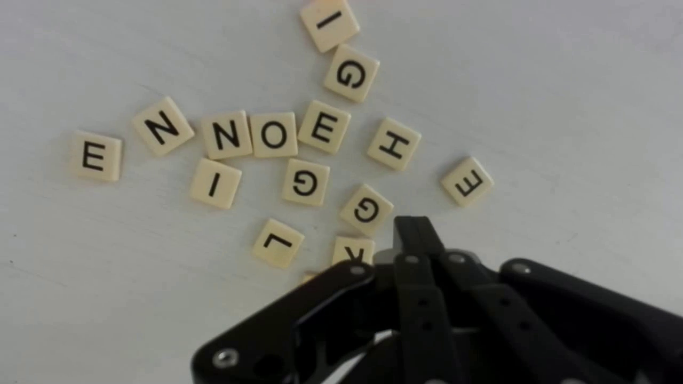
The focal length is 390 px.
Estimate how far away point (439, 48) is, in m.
0.166
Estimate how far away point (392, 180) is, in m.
0.180
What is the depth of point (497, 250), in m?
0.196
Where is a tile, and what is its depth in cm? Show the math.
Pixel: (352, 72)
Edges: (341, 94), (360, 53)
Size in the image = sqrt((360 - 341)**2 + (94 - 53)**2) = 45 px
Actual size ~ 1.8 cm
Depth = focal length * actual size / size in the image = 390 * 1.8 / 45 = 15.6 cm
